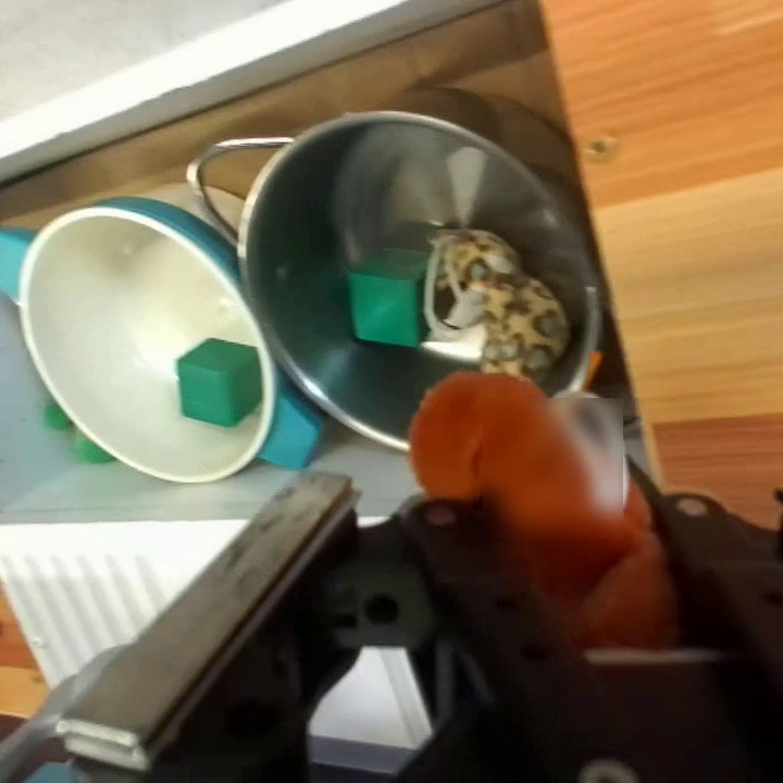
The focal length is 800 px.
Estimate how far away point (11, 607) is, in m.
0.40
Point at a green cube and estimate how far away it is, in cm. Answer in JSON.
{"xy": [218, 368], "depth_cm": 35.9}
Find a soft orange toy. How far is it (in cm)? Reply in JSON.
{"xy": [493, 452], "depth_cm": 13.6}
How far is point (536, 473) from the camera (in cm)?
13.3
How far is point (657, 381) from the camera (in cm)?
21.2
